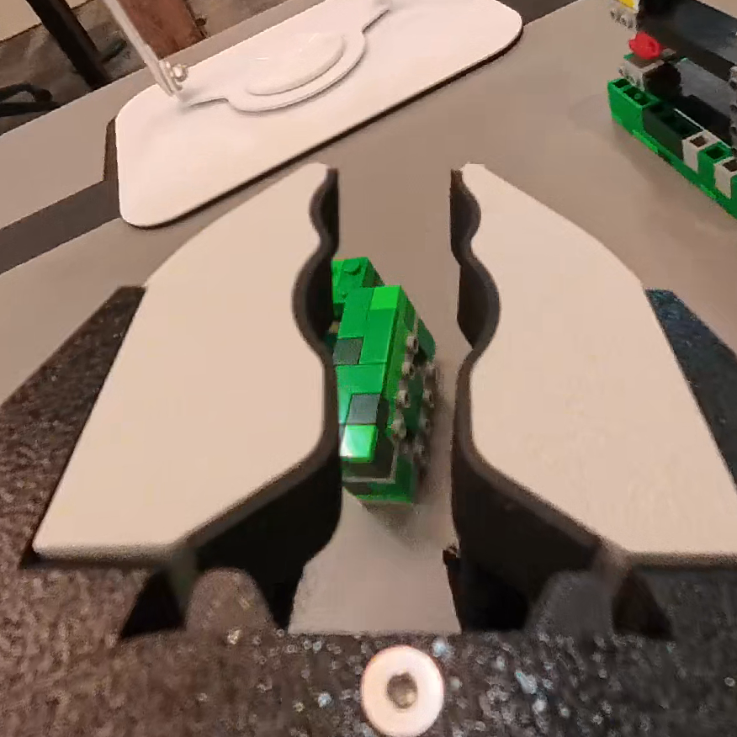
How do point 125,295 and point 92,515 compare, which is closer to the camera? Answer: When point 125,295 and point 92,515 are compared by distance to the camera, the closer is point 92,515.
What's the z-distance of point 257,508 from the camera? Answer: Relative to the camera, point 257,508 sits at a depth of 0.071 metres.
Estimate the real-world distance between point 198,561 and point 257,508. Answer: The straight-line distance between point 198,561 and point 257,508 is 0.007 metres.
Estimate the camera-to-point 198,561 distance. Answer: The distance between the lens and point 198,561 is 0.069 metres.
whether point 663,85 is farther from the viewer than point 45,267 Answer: No.
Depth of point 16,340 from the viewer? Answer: From the lens, point 16,340 is about 0.303 metres away.
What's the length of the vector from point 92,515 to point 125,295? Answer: The direct distance between point 92,515 and point 125,295 works out to 0.034 metres.
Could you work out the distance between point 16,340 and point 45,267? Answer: Point 45,267 lies at a distance from point 16,340 of about 0.048 metres.
